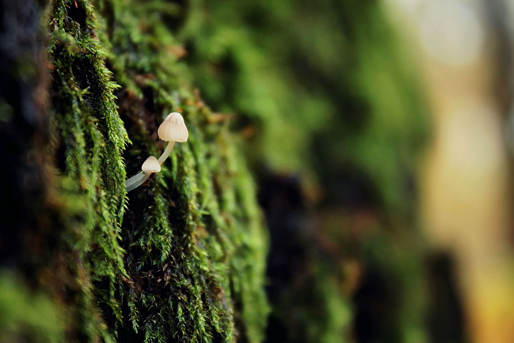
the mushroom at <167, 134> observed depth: 3.7 inches
